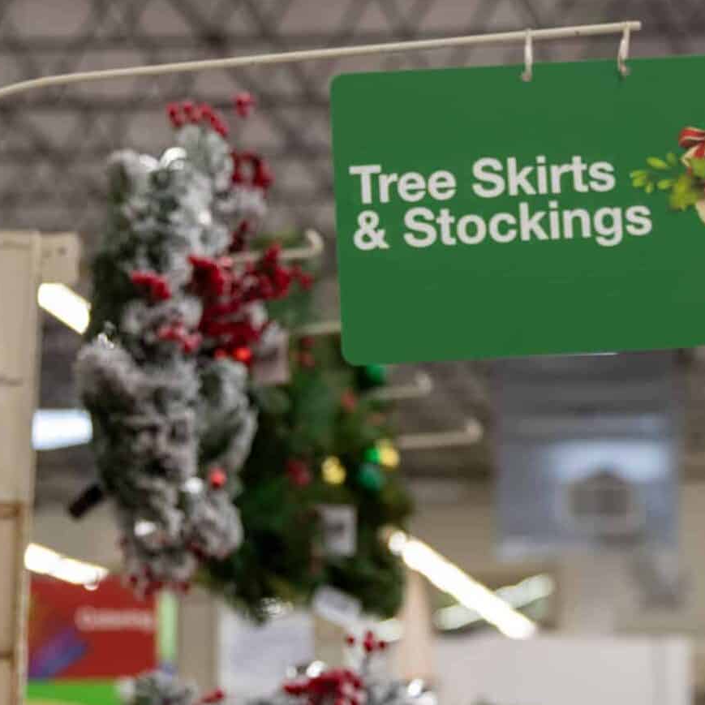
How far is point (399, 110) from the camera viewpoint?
133 inches

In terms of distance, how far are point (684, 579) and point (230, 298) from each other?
1077 inches

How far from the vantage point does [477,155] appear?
334cm

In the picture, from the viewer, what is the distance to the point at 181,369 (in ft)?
14.1

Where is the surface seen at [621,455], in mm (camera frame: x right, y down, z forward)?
(2144, 820, 15058)

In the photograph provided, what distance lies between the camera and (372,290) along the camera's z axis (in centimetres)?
329

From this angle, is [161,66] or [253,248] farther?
[253,248]

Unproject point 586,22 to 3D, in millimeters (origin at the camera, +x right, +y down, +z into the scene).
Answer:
(1992, -2805, 16052)

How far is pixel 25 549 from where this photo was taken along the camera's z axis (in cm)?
445

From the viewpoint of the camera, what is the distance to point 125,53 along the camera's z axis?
1597 cm

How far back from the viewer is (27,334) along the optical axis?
180 inches

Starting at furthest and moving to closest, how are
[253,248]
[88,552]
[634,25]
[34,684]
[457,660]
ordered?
[88,552]
[457,660]
[34,684]
[253,248]
[634,25]

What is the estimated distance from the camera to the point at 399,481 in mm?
6323

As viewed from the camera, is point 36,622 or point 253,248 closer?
point 253,248

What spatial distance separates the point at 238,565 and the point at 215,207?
111cm

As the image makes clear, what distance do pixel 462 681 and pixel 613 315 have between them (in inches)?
519

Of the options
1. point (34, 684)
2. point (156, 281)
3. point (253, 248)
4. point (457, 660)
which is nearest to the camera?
point (156, 281)

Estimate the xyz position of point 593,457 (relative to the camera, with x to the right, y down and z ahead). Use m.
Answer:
(1.91, 0.83, 15.00)

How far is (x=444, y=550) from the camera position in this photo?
3281cm

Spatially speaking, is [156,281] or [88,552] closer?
[156,281]

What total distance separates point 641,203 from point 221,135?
162 centimetres

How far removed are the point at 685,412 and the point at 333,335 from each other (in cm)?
2383

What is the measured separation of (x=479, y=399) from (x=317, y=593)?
2286 cm
